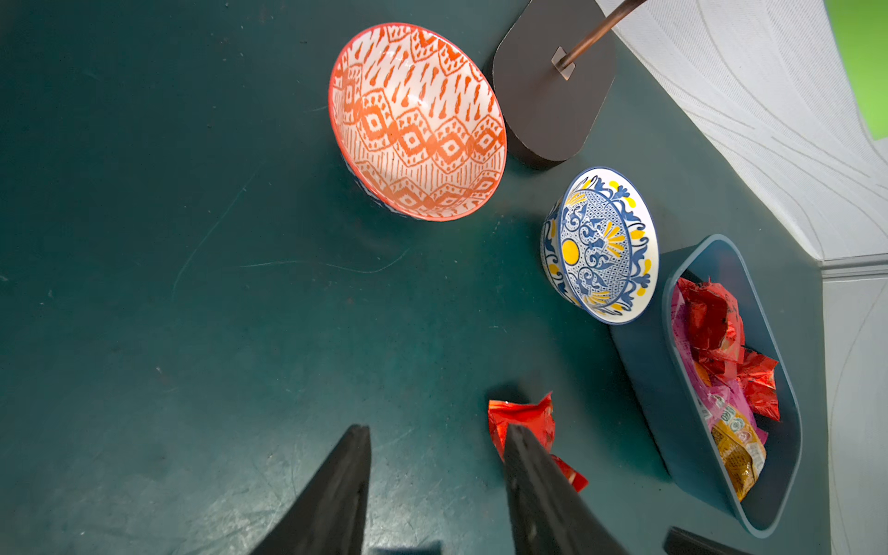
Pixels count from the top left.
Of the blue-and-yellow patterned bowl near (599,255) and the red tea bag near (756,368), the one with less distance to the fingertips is the blue-and-yellow patterned bowl.
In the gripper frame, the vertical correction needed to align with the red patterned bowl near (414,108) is 84 millimetres up.
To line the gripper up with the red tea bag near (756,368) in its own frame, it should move 327 millimetres right and 142 millimetres down.
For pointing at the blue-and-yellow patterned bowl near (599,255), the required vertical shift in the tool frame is down.
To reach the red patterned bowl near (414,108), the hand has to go left.
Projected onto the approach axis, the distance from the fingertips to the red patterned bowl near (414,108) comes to 183 millimetres.
